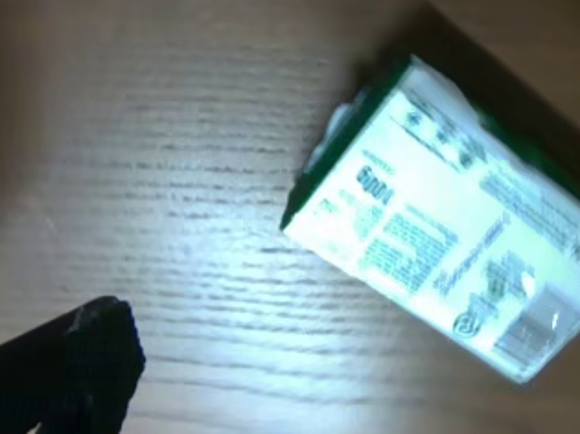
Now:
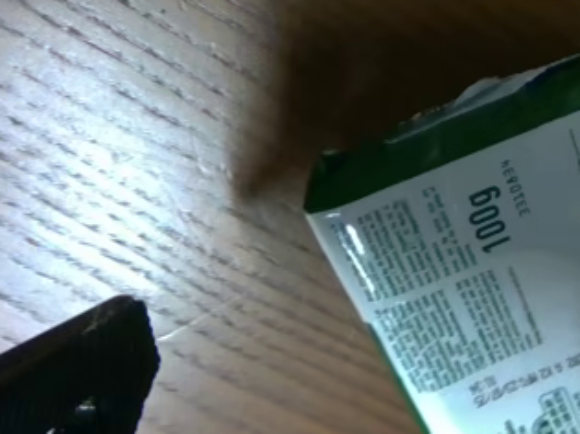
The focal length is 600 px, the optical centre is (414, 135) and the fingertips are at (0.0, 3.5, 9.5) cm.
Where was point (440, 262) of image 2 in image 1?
[365, 222]
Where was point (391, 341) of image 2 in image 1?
[369, 280]
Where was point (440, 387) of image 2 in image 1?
[413, 293]
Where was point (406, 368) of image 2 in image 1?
[388, 292]
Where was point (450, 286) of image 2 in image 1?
[379, 234]
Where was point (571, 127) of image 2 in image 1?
[386, 113]
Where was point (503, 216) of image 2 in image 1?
[381, 179]
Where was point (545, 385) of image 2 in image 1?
[478, 264]
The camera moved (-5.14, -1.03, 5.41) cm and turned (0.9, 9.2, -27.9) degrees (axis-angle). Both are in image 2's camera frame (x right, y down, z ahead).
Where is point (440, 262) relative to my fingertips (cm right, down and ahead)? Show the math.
In image 1: (365, 222)
Lens distortion: small
With the camera's turn undone = (365, 222) rotated by (-0.9, -9.2, 27.9) degrees = (230, 176)
Shift in x = 230 − 440 = -210 px
Pixels from centre = 230 − 414 = -184 px
Depth = (focal length × move right − pixels from centre × move ahead) / shift = (600 × (-5.14) − (-184) × 5.41) / (-210) = (-3084 − (-995.44)) / (-210) = -2088.56 / (-210) = 9.9 cm
Right of the camera = (x − centre x) × depth / focal length = (440 − 414) × 9.9 / 600 = 0.4 cm
Down from the camera = (y − centre y) × depth / focal length = (262 − 135) × 9.9 / 600 = 2.1 cm
Offset = (right, down, depth) − fingertips = (0.4, 2.1, 9.9) − (0.0, 3.5, 9.5) = (0.4, -1.4, 0.4) cm
Would closing now pinch that exact spot? maybe
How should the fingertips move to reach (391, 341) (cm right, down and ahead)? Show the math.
In image 1: (369, 280)
Lens distortion: small
With the camera's turn undone = (369, 280) rotated by (-0.9, -9.2, 27.9) degrees = (205, 232)
Shift in x = 205 − 391 = -186 px
Pixels from centre = 205 − 414 = -209 px
Depth = (focal length × move right − pixels from centre × move ahead) / shift = (600 × (-5.14) − (-209) × 5.41) / (-186) = (-3084 − (-1130.69)) / (-186) = -1953.31 / (-186) = 10.5 cm
Right of the camera = (x − centre x) × depth / focal length = (391 − 414) × 10.5 / 600 = -0.4 cm
Down from the camera = (y − centre y) × depth / focal length = (341 − 135) × 10.5 / 600 = 3.6 cm
Offset = (right, down, depth) − fingertips = (-0.4, 3.6, 10.5) − (0.0, 3.5, 9.5) = (-0.4, 0.1, 1.0) cm
Would closing now pinch that exact spot? maybe
